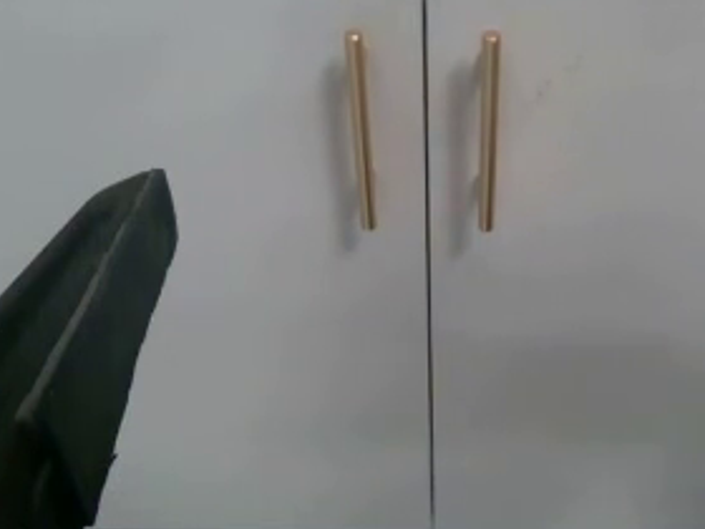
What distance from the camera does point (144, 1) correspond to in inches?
19.98

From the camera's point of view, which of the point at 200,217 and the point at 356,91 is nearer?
the point at 356,91

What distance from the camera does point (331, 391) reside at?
76.4cm

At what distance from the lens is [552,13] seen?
48.9cm

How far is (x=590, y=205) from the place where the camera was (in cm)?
59.1

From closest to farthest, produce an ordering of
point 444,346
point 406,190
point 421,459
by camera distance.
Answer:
point 406,190 < point 444,346 < point 421,459

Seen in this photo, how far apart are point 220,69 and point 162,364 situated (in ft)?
1.016

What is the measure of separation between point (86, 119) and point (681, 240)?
433mm

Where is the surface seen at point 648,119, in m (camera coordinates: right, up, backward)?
(0.196, 0.096, -0.536)

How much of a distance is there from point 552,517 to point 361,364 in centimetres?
32.3

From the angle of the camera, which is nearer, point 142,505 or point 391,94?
point 391,94

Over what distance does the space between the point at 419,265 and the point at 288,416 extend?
0.234 m

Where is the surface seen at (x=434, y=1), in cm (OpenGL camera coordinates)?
(4.9, 15.7, -49.0)

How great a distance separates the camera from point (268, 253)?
0.650 meters

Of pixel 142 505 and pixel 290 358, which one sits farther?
pixel 142 505

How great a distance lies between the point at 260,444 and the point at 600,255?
15.45 inches

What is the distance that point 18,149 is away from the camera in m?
0.597

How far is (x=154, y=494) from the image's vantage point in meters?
0.909

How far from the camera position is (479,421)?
785mm

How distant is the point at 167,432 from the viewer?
2.702ft

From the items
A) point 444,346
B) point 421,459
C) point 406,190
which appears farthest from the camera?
point 421,459

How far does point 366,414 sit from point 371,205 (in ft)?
0.929

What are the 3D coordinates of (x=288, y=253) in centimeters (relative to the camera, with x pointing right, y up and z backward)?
(-4.8, 0.9, -64.8)
